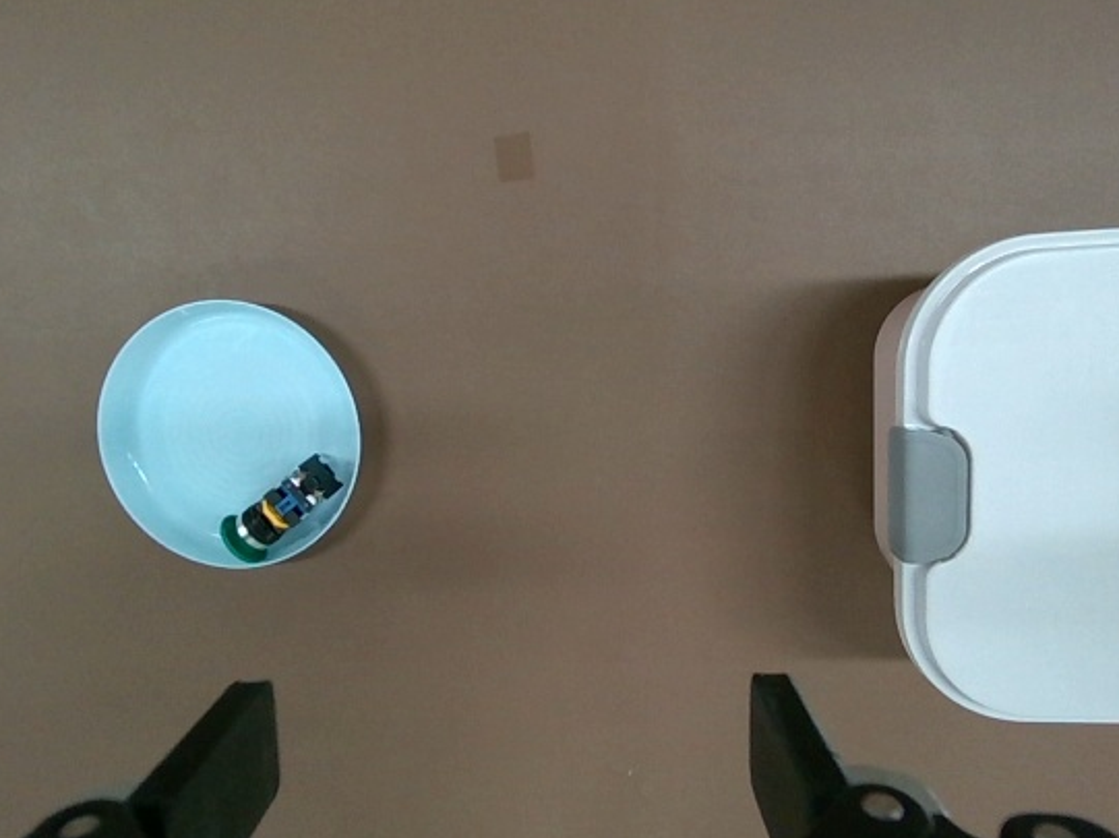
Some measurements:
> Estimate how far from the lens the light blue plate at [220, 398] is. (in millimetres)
555 mm.
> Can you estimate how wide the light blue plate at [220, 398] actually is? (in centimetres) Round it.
18 cm.
